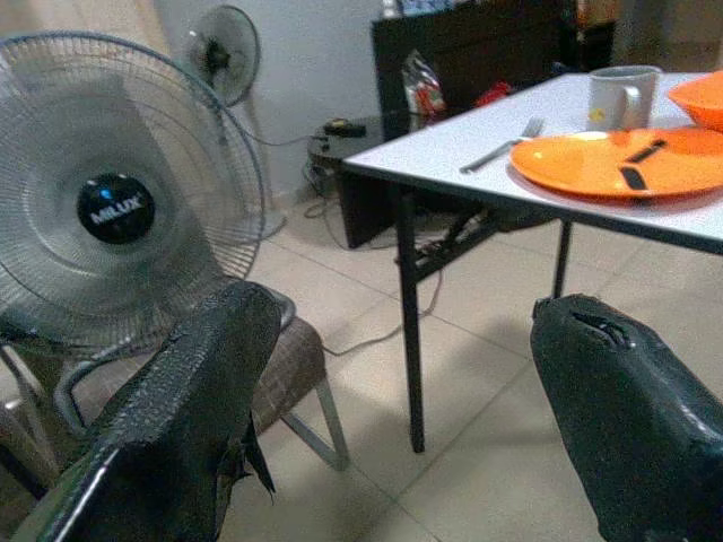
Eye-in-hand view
Camera-to-fan seen at (113, 203) range (cm)? A rough figure will do. Answer in JSON.
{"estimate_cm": 61}
Depth reading at pixel (142, 112) (cm)? A rough figure will do. Answer in JSON.
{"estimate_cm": 65}
Find the distance between pixel (628, 136) and the camera. (Unit: cm) A rough figure will do. Answer in JSON.
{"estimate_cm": 60}
Is pixel (132, 233) more distant from the camera than 89 centimeters? Answer in JSON.
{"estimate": false}
i need the depth for pixel (592, 203)
(Unit: cm) A rough figure will do. Answer in JSON.
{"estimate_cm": 47}
Of the two, pixel (62, 265) and pixel (590, 401), which one is farther back? Answer in JSON.
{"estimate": "pixel (62, 265)"}
distance from camera to pixel (116, 60) (cm)? A rough figure will do. Answer in JSON.
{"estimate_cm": 63}
